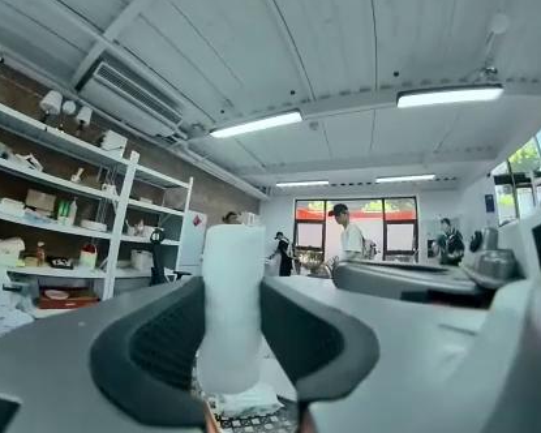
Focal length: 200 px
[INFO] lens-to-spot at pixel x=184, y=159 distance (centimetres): 327
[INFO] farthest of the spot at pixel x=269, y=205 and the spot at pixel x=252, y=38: spot at pixel x=269, y=205
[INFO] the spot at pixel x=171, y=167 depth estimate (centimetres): 301
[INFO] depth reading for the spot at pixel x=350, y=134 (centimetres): 290
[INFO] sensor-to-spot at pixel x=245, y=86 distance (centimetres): 194
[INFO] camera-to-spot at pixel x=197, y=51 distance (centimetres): 139
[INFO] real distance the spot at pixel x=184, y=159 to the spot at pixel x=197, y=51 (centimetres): 217
